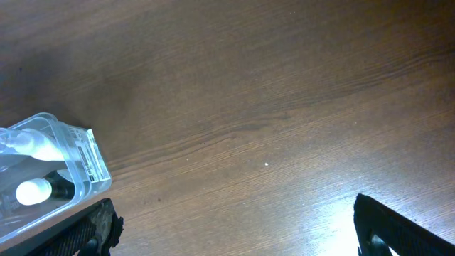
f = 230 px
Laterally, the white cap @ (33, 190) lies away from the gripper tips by 9.3 in left.
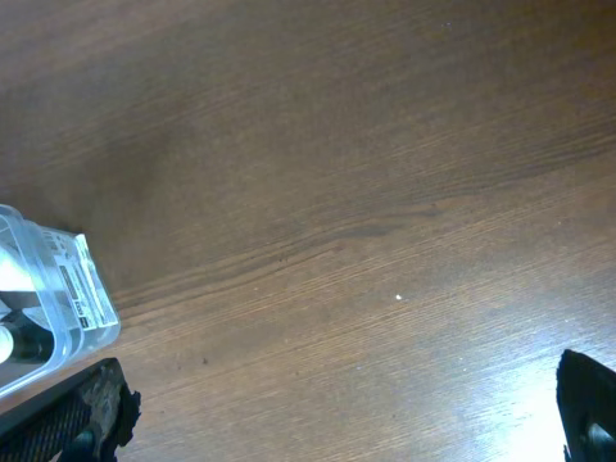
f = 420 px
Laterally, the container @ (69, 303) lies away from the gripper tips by 8.0 in left.
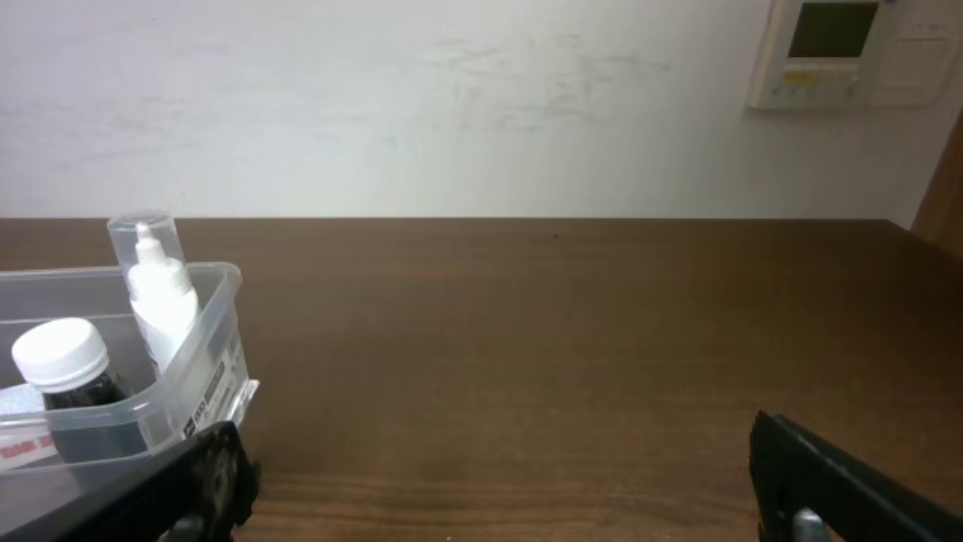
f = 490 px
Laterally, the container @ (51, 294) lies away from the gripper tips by 10.5 in left.
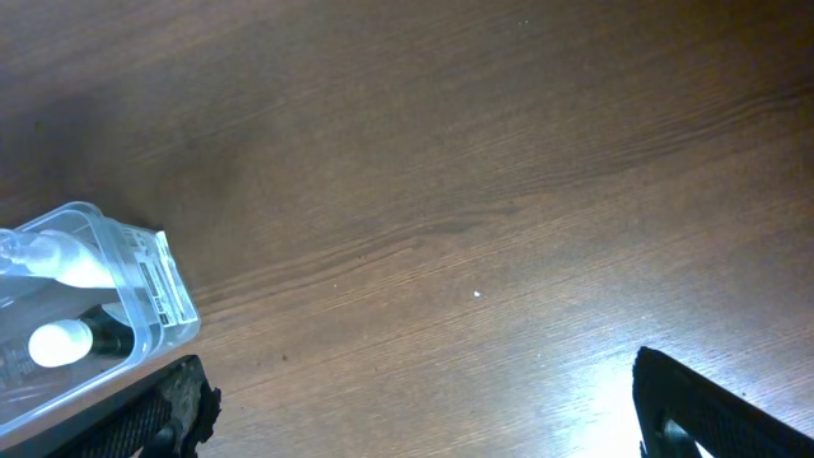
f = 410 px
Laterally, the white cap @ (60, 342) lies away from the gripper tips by 9.3 in left.
